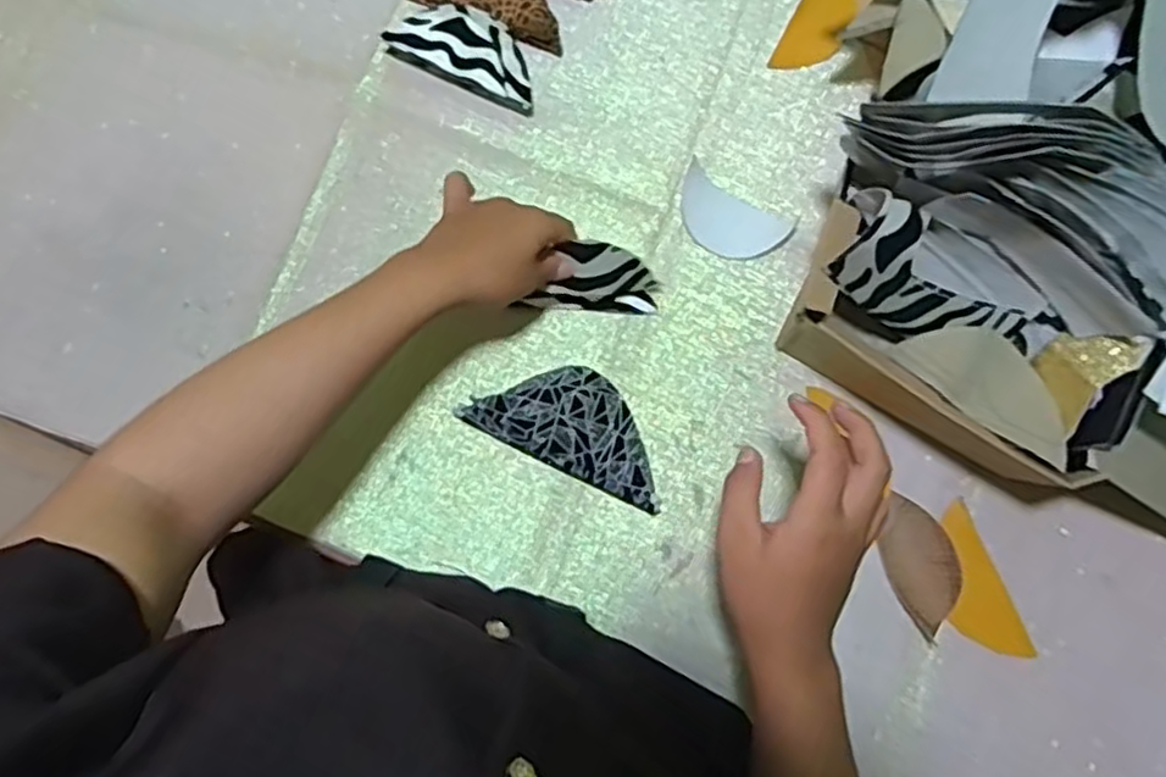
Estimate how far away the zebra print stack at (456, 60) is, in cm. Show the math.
Edge pixels: (381, 33), (533, 103)
Actual size: about 12.9 cm
Size in pixels = sqrt((533 - 381)^2 + (103 - 33)^2) = 167 px
Focal length: about 820 px
Depth = focal length * actual size / size in pixels = 820 * 12.9 / 167 = 63.3 cm
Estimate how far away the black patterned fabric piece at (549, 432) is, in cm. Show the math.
Edge pixels: (457, 409), (657, 510)
Actual size: about 15.8 cm
Size in pixels = sqrt((657 - 457)^2 + (510 - 409)^2) = 224 px
Depth = focal length * actual size / size in pixels = 820 * 15.8 / 224 = 57.8 cm
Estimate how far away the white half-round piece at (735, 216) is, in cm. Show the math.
Edge pixels: (683, 176), (787, 241)
Actual size: about 9.2 cm
Size in pixels = sqrt((787 - 683)^2 + (241 - 176)^2) = 123 px
Depth = focal length * actual size / size in pixels = 820 * 9.2 / 123 = 61.3 cm
